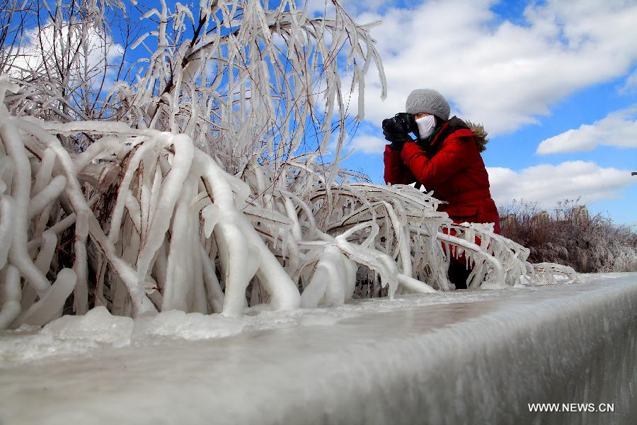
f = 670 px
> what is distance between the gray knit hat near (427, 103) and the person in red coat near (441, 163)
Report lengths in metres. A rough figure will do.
0.61 metres
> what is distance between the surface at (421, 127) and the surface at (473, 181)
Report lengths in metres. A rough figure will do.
0.50 metres
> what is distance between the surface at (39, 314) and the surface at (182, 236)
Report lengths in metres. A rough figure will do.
0.37 metres
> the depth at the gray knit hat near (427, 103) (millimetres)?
3637 millimetres
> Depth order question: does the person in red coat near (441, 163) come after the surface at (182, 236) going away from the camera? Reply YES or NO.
YES
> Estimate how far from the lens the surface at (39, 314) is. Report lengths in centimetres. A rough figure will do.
153 centimetres
